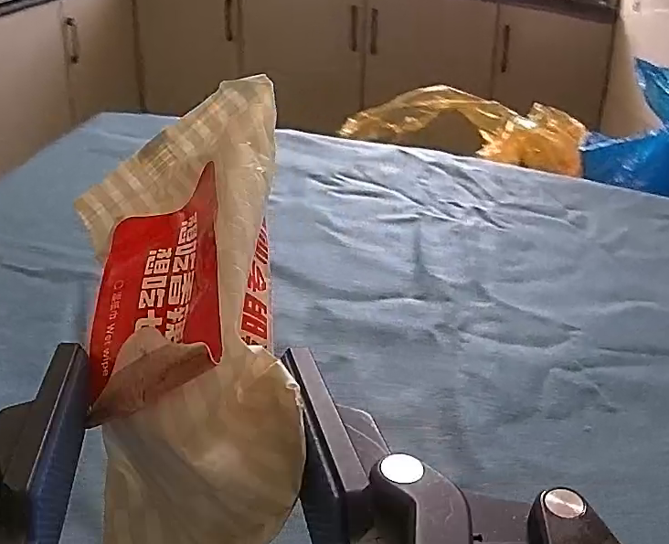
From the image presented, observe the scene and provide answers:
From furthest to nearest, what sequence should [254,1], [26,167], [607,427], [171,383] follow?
[254,1] → [26,167] → [607,427] → [171,383]

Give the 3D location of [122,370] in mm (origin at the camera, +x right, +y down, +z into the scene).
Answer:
(-39, 19, 100)

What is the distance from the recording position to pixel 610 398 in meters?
0.283

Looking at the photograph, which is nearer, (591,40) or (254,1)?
(591,40)

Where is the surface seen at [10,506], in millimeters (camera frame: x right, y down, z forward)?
(-42, 34, 64)

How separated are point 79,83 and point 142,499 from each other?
1.513 metres

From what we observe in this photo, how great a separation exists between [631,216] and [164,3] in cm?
149.5

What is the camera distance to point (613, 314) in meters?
0.343

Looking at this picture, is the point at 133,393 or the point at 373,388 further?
the point at 373,388

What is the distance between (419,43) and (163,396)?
4.928 ft

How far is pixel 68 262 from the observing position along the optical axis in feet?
1.076

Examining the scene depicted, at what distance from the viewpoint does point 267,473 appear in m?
0.094

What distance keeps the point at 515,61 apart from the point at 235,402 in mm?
1516

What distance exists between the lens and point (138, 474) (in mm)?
101

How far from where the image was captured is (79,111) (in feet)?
4.518

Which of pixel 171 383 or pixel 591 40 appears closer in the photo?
pixel 171 383

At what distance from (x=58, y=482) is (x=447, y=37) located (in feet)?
5.007

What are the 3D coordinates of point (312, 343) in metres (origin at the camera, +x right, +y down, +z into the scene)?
(-0.011, 0.038, 0.299)

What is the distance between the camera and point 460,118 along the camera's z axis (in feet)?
3.207

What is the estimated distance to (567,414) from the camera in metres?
0.272

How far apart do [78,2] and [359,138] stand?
0.888 m

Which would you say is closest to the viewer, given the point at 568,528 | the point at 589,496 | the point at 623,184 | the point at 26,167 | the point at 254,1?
the point at 568,528

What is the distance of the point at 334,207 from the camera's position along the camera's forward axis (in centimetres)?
42.2
